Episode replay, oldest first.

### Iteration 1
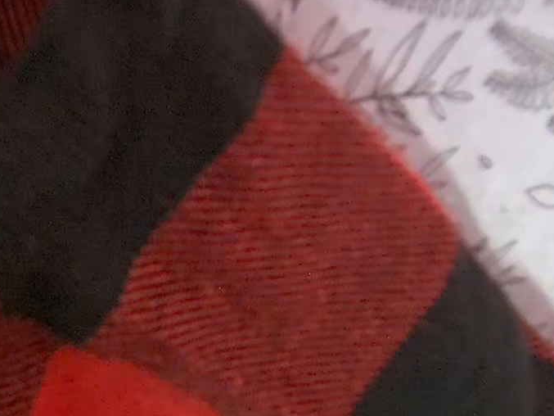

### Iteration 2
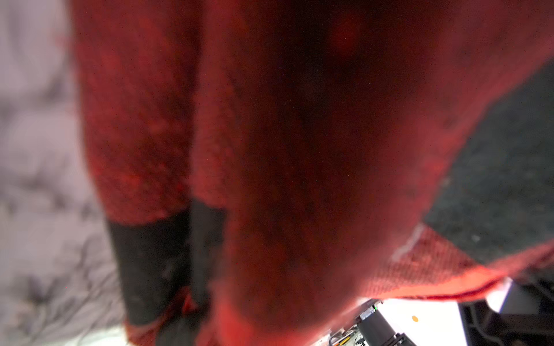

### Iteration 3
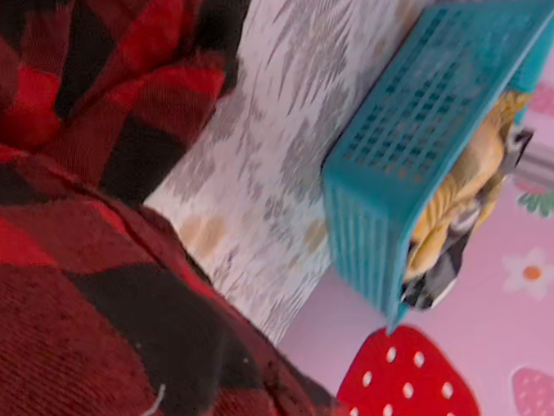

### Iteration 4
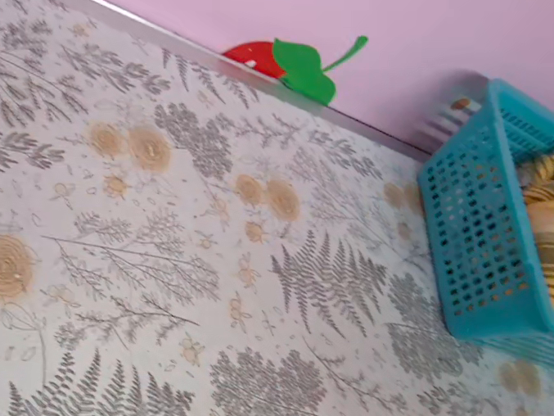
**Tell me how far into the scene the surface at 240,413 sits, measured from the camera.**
about 16.0 inches

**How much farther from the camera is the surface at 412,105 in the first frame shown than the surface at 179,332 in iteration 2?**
1.3 inches

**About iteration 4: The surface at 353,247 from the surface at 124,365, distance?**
about 11.3 inches

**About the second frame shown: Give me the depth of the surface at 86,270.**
about 1.7 inches

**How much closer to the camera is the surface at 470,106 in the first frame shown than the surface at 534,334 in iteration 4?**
18.3 inches

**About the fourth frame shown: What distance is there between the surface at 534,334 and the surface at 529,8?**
about 11.1 inches

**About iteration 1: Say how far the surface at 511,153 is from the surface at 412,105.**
about 0.9 inches

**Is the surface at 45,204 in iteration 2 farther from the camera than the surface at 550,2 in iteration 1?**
no

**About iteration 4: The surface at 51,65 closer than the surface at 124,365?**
no

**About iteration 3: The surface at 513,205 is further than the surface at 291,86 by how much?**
about 15.2 inches

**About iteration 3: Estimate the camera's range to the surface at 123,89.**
about 9.4 inches

